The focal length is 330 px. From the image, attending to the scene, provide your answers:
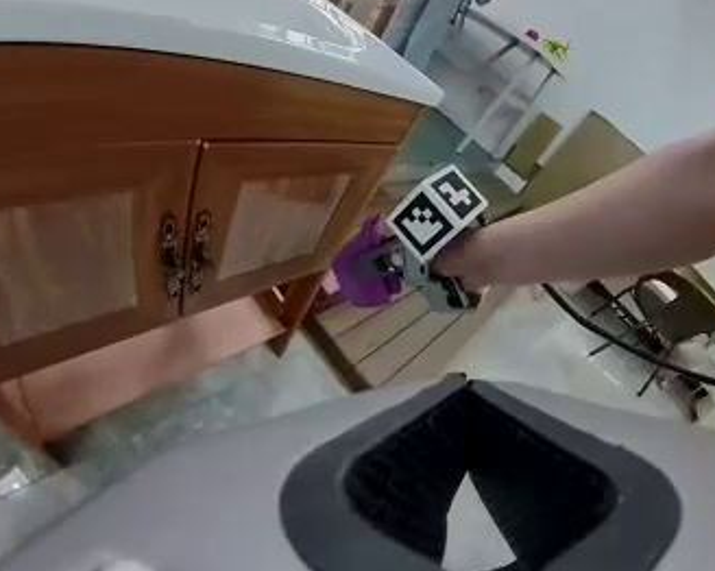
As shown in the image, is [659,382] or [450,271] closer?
[450,271]

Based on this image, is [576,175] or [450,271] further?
[576,175]

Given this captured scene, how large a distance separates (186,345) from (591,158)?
2.424 metres

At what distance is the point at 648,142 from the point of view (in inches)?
58.21

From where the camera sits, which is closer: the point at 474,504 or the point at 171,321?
the point at 171,321

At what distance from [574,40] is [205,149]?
2.582 metres

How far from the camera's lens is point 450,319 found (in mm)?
1178

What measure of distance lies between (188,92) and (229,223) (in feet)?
0.586

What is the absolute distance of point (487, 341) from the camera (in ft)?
4.364

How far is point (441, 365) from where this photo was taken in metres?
1.032

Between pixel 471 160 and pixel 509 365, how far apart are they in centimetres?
128.8

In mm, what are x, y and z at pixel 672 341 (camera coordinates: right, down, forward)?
(1655, 402, 1286)

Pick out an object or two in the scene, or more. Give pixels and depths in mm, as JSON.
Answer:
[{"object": "cloth", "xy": [354, 269], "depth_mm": 461}]

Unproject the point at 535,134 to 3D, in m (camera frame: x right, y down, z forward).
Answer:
(1.269, -1.108, 1.996)

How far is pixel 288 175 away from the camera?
15.21 inches

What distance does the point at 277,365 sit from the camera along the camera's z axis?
37.09 inches

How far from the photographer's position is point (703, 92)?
3.605 feet

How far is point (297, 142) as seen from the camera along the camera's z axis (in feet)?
1.144
